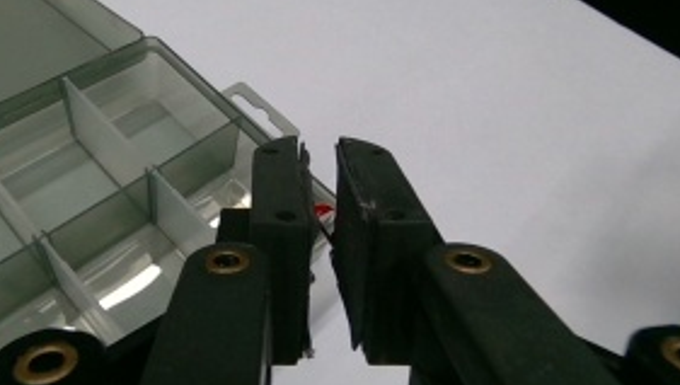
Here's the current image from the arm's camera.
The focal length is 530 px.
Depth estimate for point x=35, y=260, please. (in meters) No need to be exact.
It's roughly 0.18 m from the lens.
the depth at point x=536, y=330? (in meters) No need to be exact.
Depth: 0.06 m.
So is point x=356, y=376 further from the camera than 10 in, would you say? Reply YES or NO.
NO
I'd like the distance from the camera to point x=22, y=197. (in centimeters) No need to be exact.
That's 22 cm.
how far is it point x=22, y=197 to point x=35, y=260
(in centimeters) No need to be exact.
I get 6 cm.
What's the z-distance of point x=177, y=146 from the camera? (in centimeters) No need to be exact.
Estimated at 26 cm.
